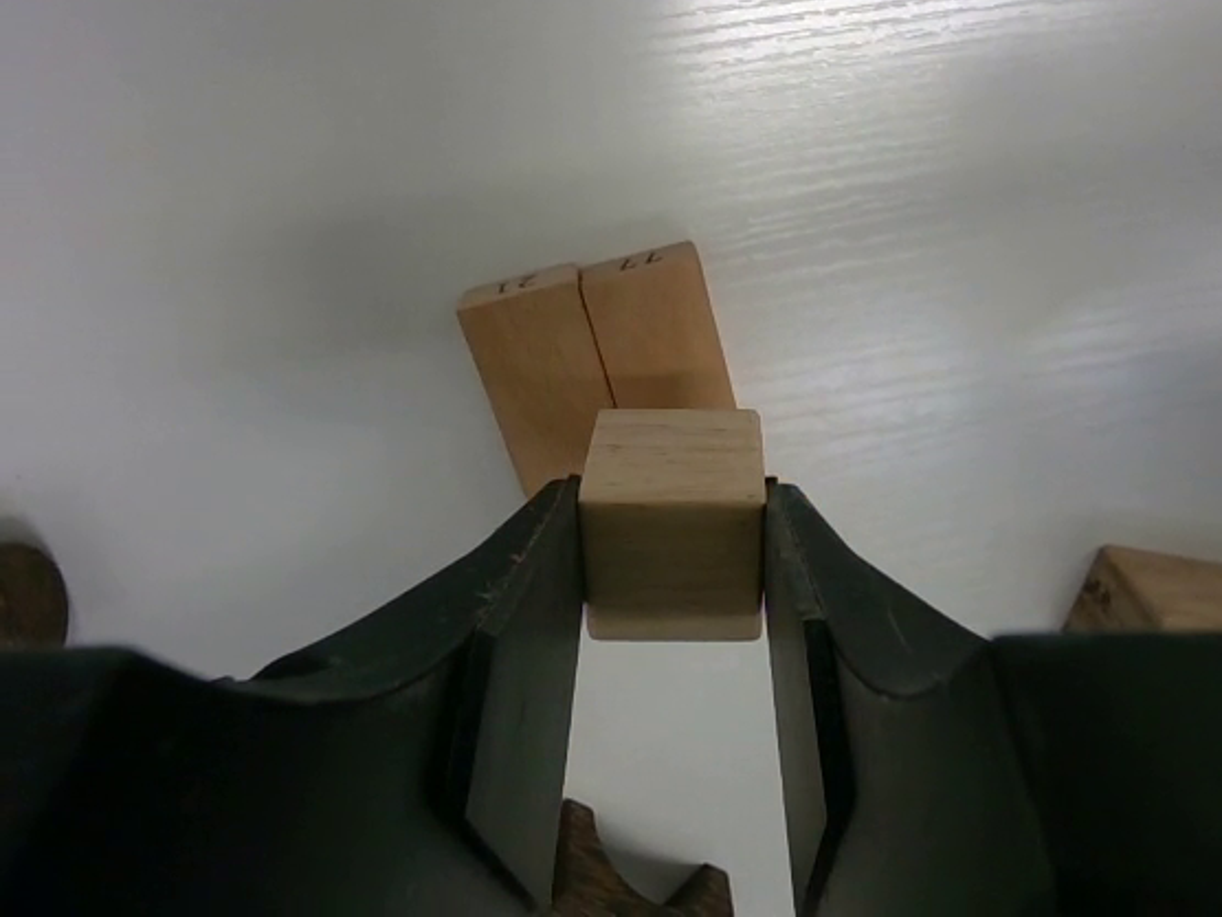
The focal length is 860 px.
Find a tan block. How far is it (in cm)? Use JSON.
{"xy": [524, 324], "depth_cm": 17.3}
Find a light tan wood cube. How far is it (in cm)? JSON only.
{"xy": [675, 478], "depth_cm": 13.9}
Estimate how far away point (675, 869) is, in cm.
25.4
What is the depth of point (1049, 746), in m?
0.033
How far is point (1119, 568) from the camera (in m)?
0.218
